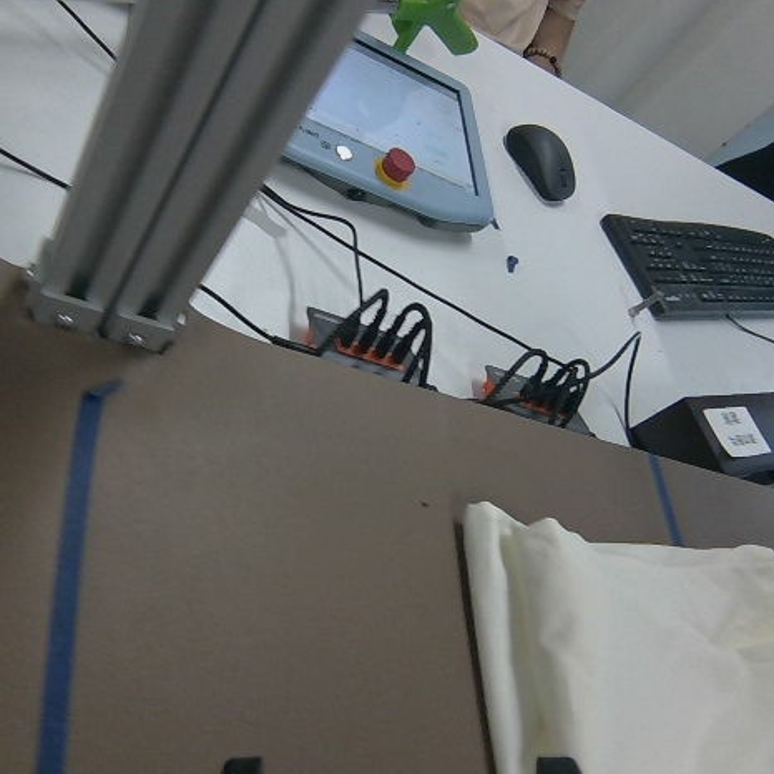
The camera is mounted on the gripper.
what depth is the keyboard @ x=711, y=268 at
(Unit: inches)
About 39.9in.
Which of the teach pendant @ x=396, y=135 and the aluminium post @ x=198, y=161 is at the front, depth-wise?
The aluminium post.
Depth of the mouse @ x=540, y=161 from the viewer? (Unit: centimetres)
90.4cm or so.
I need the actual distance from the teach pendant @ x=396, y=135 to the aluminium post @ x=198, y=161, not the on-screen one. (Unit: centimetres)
Estimated: 48.8cm.
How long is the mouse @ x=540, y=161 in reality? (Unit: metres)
It comes to about 0.105m.
